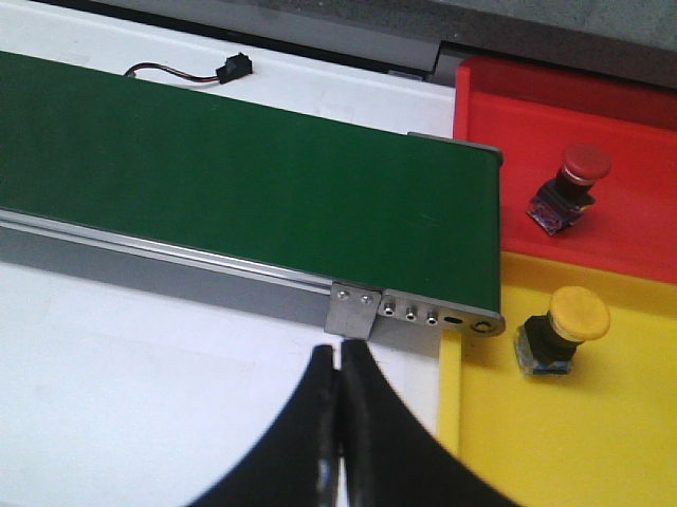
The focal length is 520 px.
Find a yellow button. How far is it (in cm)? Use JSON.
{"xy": [579, 314], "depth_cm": 32.9}
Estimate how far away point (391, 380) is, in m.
0.372
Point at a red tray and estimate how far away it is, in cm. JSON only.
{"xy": [527, 110], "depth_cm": 56.3}
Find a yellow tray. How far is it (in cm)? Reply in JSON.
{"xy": [584, 437], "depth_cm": 35.7}
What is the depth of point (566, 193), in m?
0.430
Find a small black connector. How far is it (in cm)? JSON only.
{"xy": [238, 66], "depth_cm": 54.2}
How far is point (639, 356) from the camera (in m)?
0.399
